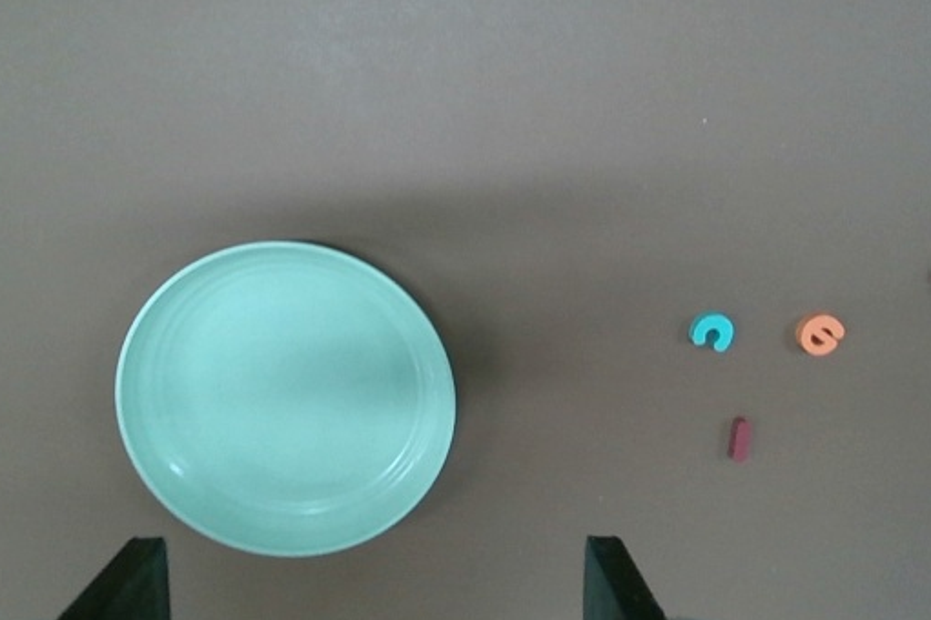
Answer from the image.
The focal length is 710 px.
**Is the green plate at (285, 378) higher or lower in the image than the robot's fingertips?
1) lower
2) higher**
2

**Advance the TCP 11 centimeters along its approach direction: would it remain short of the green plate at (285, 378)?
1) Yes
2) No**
1

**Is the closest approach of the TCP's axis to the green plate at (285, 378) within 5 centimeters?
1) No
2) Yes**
1

